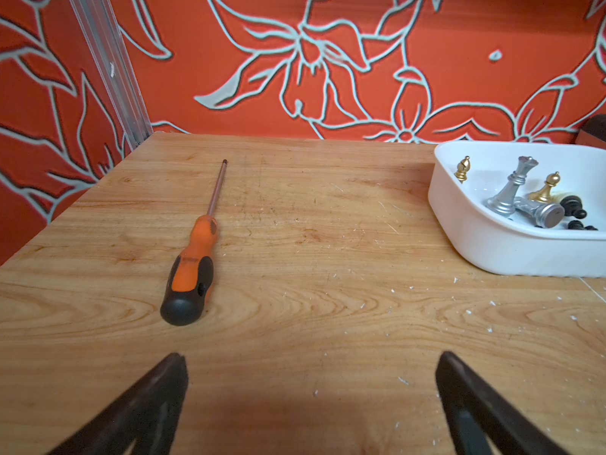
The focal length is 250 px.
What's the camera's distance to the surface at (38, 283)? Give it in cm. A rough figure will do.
about 23 cm
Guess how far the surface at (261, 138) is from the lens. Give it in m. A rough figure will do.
about 0.46 m
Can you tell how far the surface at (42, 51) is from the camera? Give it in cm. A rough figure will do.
about 32 cm
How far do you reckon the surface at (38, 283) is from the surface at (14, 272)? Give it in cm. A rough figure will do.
about 3 cm
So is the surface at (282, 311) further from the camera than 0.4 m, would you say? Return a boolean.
false
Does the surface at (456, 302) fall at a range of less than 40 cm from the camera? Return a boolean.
true
